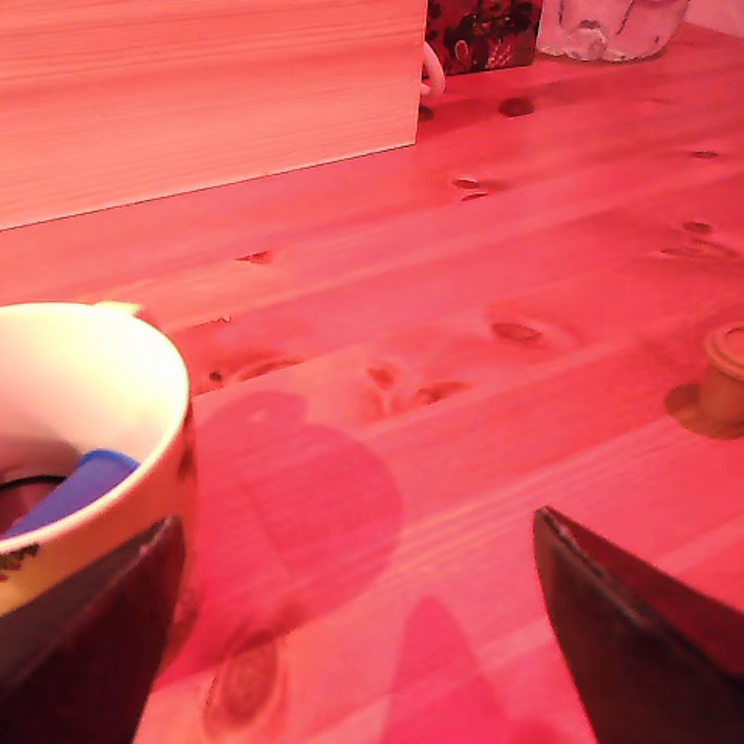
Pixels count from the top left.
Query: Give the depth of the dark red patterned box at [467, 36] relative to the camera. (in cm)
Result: 55.5
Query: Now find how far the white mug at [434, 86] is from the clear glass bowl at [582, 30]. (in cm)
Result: 18.9
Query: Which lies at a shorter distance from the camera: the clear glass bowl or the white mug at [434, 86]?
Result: white mug
